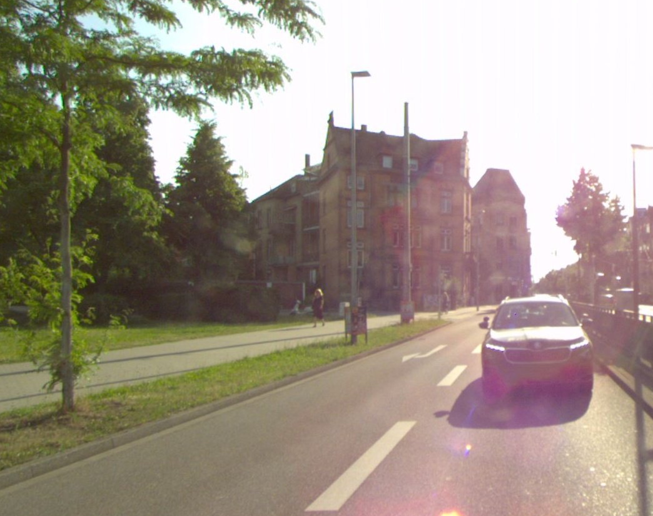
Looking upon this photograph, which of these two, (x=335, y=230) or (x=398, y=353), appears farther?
(x=335, y=230)

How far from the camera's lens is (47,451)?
7.46 metres

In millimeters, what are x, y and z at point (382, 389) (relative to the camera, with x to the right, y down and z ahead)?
(1064, 2433, 10741)

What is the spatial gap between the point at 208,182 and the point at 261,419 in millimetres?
31064

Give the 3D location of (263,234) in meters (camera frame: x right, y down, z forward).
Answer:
(-5.82, -2.48, 67.82)

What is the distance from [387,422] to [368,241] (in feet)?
153

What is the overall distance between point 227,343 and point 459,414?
1262cm

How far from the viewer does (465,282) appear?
2192 inches

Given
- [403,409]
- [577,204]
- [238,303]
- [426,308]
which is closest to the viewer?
[403,409]

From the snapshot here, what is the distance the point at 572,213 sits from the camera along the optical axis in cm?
2006

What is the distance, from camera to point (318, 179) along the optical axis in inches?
2735

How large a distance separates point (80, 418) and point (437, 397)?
190 inches

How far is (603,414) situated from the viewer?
272 inches

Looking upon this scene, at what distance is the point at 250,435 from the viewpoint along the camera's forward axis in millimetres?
7897

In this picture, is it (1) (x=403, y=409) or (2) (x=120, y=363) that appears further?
(2) (x=120, y=363)

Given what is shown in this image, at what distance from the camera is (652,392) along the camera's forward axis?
298 inches

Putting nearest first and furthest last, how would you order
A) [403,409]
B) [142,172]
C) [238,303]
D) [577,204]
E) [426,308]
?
[403,409] < [577,204] < [238,303] < [142,172] < [426,308]

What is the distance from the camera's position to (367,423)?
313 inches

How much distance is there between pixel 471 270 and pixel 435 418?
5394 cm

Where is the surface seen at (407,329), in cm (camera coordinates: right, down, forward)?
(357, 308, 2503)

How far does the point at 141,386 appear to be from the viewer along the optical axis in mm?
10898

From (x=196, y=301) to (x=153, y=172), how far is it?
279 inches
